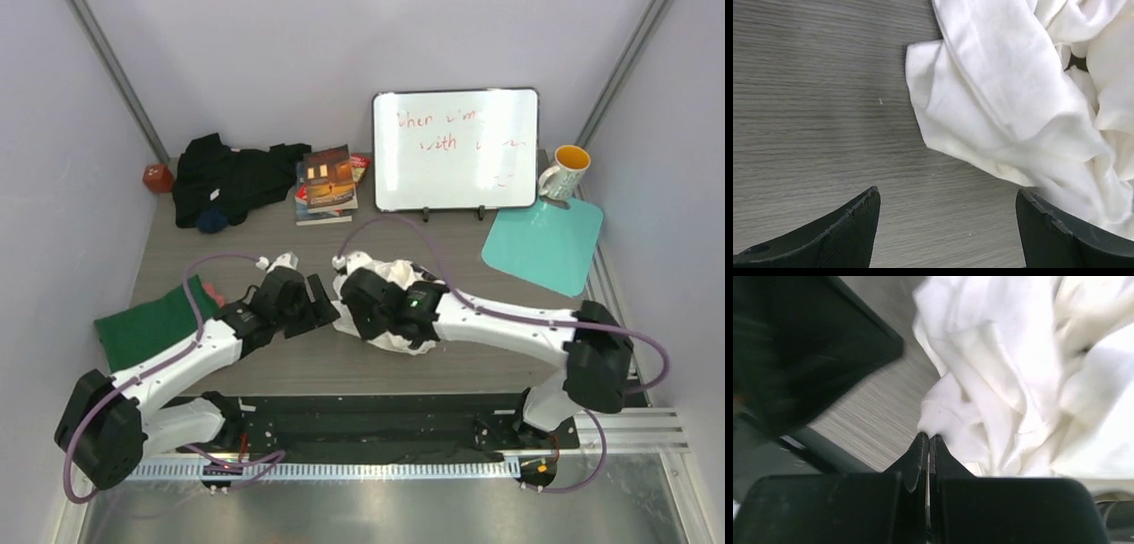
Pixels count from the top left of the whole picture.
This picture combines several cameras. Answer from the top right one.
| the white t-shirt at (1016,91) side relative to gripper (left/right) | right |
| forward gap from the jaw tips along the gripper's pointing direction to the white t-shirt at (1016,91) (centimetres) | 8.4 |
